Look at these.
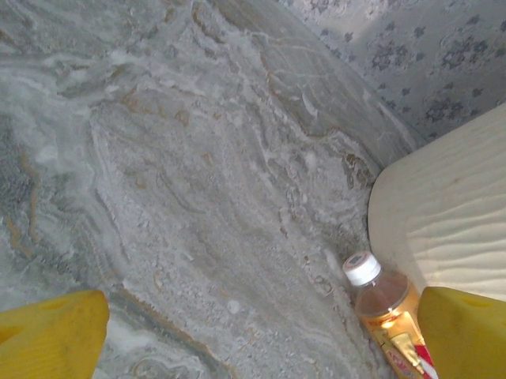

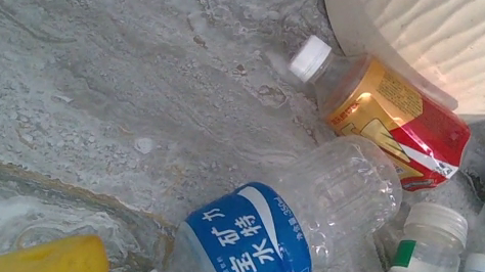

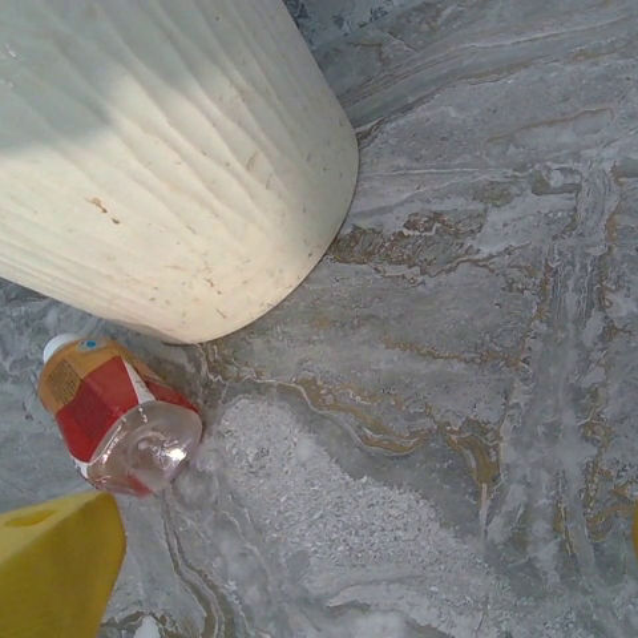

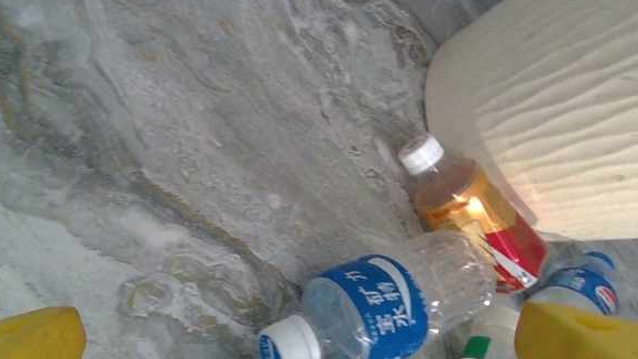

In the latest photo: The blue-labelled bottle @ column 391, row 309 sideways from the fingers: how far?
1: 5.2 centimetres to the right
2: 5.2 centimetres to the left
1
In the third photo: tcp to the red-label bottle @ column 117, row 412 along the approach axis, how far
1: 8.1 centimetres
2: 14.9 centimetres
2
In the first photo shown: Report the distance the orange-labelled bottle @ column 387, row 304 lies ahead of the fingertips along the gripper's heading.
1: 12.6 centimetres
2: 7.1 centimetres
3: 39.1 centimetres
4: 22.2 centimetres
1
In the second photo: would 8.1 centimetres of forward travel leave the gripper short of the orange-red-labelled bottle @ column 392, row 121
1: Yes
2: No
1
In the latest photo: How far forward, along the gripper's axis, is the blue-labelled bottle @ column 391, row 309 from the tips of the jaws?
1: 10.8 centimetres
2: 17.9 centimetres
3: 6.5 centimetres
1
